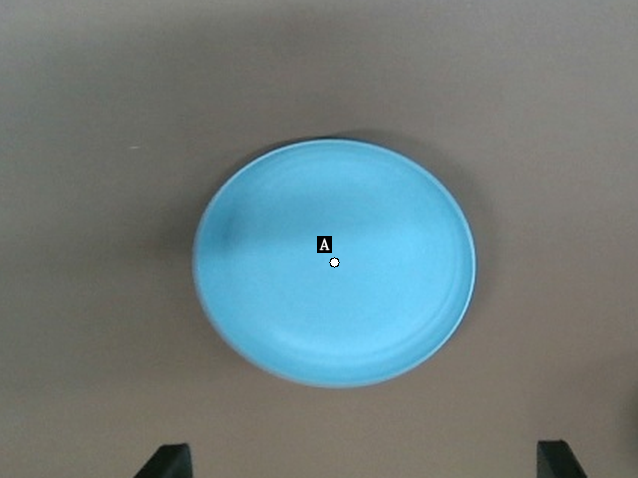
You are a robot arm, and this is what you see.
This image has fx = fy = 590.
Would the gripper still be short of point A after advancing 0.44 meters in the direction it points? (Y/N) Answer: N
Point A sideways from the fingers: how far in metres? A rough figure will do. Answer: Left by 0.04 meters
